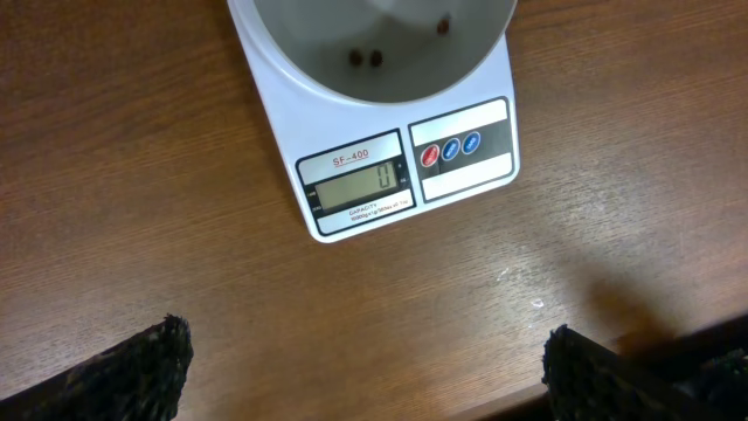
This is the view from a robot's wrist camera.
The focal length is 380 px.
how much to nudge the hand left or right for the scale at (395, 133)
1.3 centimeters to the right.
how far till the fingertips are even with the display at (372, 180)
15.9 centimeters.
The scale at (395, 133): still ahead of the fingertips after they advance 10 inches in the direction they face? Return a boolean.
False
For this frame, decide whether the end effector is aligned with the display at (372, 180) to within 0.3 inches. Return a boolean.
False
